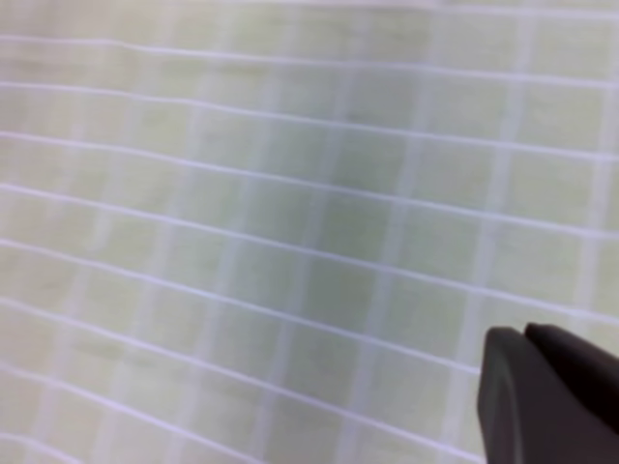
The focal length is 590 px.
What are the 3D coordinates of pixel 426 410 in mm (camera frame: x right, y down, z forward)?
(62, 79, 287)

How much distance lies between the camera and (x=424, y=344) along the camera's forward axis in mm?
295

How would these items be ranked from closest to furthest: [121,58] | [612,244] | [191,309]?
1. [612,244]
2. [191,309]
3. [121,58]

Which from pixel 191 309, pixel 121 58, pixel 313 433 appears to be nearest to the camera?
pixel 313 433

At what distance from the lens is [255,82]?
36.8cm

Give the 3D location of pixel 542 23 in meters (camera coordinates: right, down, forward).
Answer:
(0.130, -0.120, 0.317)

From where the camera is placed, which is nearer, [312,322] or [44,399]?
[312,322]

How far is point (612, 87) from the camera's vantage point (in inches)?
11.66

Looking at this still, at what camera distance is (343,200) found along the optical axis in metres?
0.33

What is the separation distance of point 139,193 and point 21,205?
9.3 cm

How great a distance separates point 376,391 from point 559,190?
135 mm

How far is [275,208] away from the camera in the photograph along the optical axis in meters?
0.34

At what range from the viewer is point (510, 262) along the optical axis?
0.957 feet

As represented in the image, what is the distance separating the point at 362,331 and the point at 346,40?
0.572 ft

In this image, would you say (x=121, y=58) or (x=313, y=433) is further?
(x=121, y=58)

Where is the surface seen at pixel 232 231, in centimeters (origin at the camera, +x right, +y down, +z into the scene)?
(-3.9, -1.0, 34.7)

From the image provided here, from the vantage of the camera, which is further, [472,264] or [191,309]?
[191,309]

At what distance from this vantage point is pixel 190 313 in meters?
0.34

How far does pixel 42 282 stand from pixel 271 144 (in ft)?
0.57

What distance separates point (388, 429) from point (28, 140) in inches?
12.34

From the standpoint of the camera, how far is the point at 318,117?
347 mm

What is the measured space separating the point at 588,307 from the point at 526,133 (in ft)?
0.31

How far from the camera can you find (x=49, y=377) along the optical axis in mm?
362
